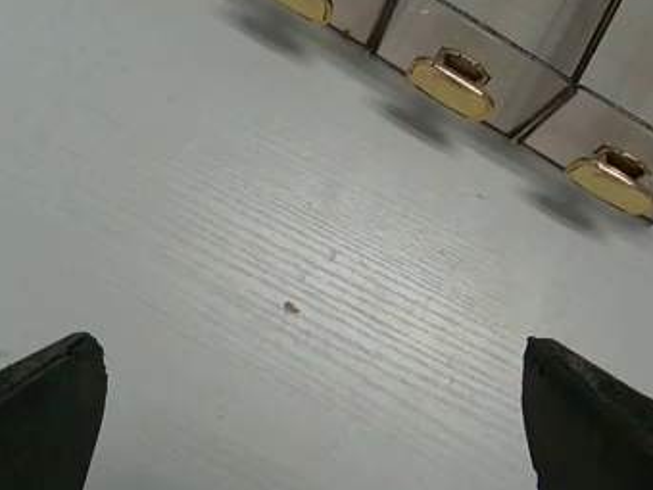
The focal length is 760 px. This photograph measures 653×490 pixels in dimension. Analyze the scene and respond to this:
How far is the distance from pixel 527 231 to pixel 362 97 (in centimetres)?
9.8

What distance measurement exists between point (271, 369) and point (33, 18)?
0.19 metres

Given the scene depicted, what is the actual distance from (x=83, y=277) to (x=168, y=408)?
0.07 metres

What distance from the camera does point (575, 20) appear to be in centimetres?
37.3

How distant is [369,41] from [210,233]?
0.11 meters

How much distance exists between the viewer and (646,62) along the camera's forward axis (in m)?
0.37

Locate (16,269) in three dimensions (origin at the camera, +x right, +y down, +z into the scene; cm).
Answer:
(-13.0, 1.1, 31.6)

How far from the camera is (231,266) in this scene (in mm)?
327

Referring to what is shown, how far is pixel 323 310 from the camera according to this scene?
32.8 cm

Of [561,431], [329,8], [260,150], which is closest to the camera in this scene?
[561,431]

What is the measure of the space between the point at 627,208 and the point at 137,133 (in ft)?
0.71

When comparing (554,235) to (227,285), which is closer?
(227,285)

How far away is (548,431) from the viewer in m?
0.13

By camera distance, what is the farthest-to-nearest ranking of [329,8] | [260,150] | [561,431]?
[260,150]
[329,8]
[561,431]

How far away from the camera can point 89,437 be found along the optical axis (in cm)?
14.3

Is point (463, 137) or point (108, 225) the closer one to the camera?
point (108, 225)

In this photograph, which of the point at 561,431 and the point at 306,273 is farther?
the point at 306,273

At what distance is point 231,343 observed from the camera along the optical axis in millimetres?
321

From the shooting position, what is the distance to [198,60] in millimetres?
344

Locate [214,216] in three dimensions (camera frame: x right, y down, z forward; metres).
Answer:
(-0.049, -0.012, 0.331)

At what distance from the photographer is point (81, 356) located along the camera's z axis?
138 mm

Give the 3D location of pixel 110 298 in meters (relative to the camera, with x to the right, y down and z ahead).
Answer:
(-0.091, 0.023, 0.318)

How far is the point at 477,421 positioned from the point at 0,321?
8.11 inches
